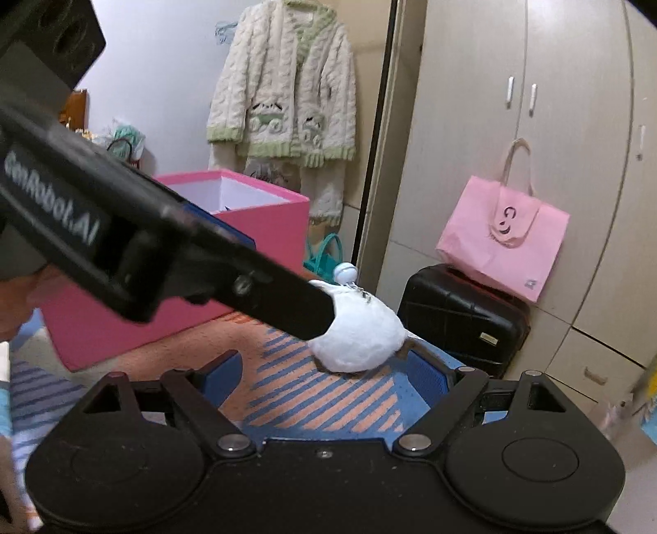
farther object (the plush at 357,337 | the spot at 203,498) ... the plush at 357,337
depth at the spot at 481,336 ... 68.7 centimeters
depth gap the spot at 436,176 vs the spot at 487,288 ... 12.9 centimeters
the spot at 367,272 depth ... 132.4 centimeters
the spot at 166,89 distance from lens ... 111.9 centimeters
distance from the spot at 353,500 to the plush at 357,337 ... 18.9 centimeters
